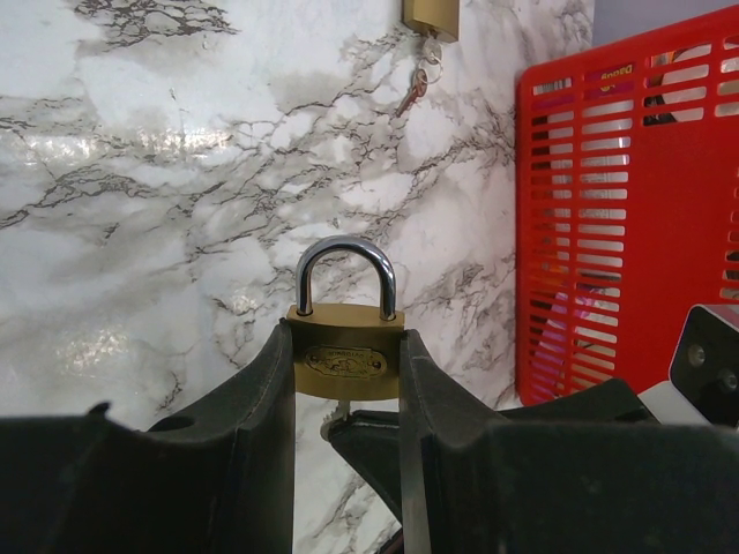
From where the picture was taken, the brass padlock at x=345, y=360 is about 113 millimeters away.
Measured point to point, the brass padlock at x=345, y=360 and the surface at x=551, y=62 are 414 millimeters apart.
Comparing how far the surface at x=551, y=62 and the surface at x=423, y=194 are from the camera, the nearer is the surface at x=423, y=194.
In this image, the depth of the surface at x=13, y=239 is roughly 165 millimeters.
